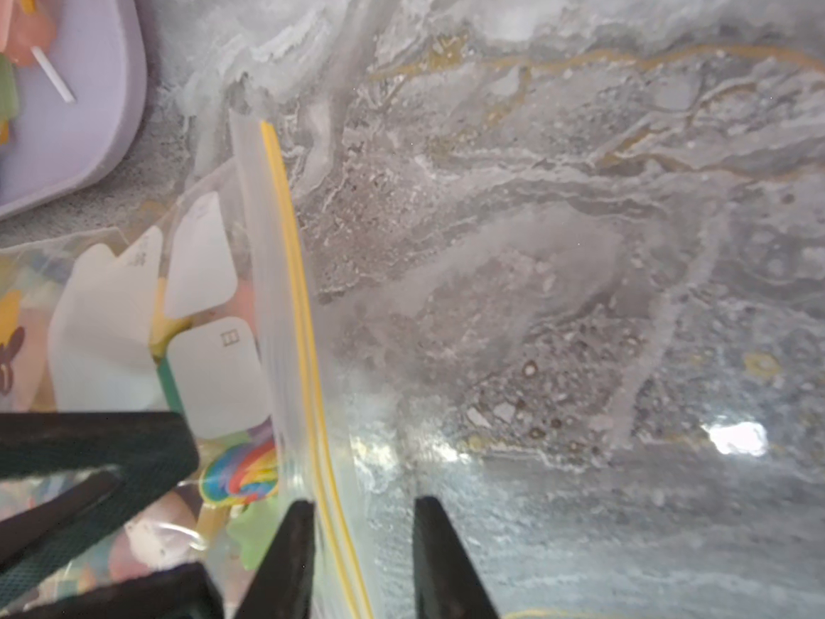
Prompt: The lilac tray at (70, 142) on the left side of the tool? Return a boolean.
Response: True

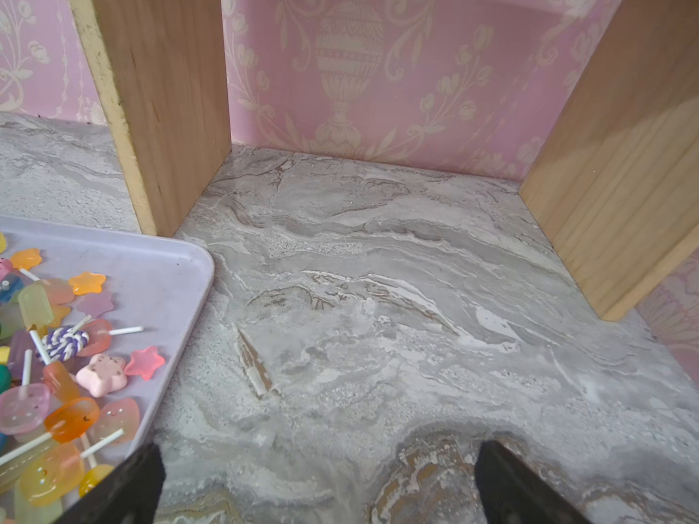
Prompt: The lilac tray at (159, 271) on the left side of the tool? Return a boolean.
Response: True

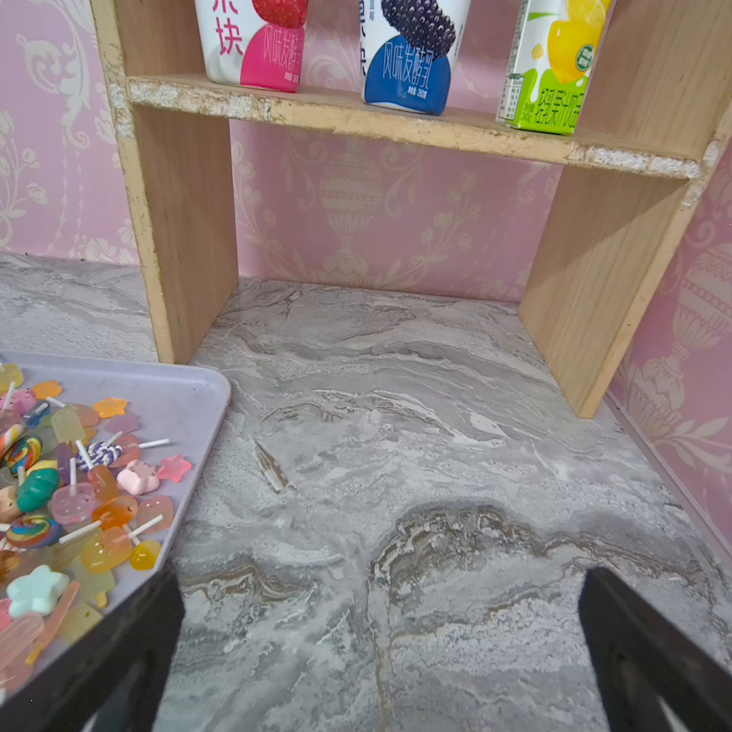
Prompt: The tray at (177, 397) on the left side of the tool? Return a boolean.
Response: True

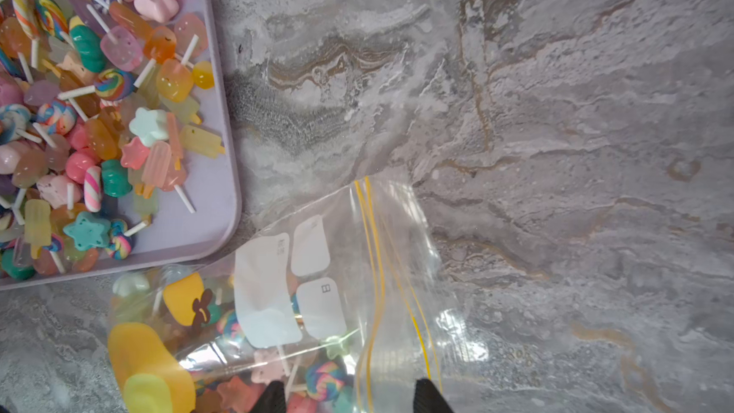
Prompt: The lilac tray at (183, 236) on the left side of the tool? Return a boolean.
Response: True

